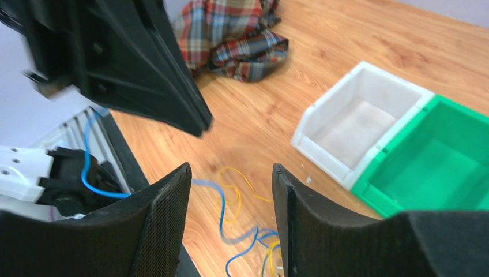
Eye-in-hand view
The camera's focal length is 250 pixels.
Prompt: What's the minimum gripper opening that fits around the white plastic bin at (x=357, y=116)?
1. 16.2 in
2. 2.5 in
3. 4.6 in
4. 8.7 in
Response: 3

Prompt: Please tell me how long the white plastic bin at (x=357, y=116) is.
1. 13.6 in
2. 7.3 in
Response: 2

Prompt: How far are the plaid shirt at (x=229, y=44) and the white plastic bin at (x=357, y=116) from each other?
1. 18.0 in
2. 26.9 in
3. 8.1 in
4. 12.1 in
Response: 4

